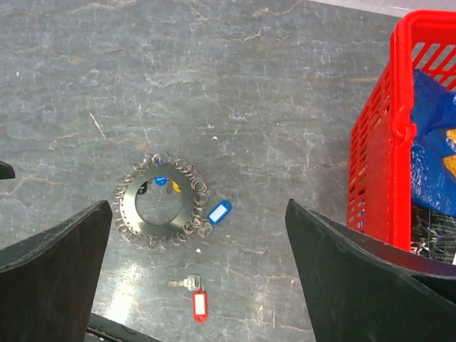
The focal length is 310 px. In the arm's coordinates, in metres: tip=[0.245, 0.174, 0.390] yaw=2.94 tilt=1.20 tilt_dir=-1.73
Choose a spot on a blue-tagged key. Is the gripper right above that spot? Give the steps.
Blue-tagged key: at (218, 211)
Where the gripper would land: (225, 252)
Gap right in the image ≈ -0.011 m
Gap up in the image ≈ 0.067 m
Image right, in the arm's axes = (cos(yaw), sin(yaw)) = (cos(2.94), sin(2.94)) = (-0.980, 0.200)
Image up, in the arm's axes = (-sin(yaw), cos(yaw)) = (-0.200, -0.980)
Move = gap right × image right + gap up × image up = -0.011 × (-0.980, 0.200) + 0.067 × (-0.200, -0.980) = (-0.003, -0.068) m
Goal = tip + move = (0.245, 0.174) + (-0.003, -0.068) = (0.242, 0.106) m
Distance to move = √((-0.003)² + (-0.068)²) = 0.068 m
Lined up (within 0.02 m)? 0.068 ≥ 0.02, so no
